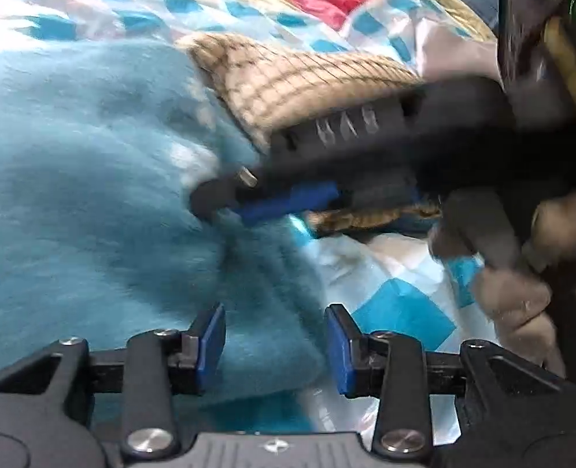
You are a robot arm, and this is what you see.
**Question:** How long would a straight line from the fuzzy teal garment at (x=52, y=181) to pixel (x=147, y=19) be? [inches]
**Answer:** 13.7

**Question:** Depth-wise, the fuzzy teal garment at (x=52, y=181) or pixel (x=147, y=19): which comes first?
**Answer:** fuzzy teal garment at (x=52, y=181)

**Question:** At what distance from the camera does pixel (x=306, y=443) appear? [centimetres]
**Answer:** 6.2

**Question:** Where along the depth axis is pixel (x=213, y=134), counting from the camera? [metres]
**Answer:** 0.263

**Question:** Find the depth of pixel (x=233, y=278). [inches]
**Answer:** 8.1

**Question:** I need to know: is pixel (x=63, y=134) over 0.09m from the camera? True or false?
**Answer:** True.

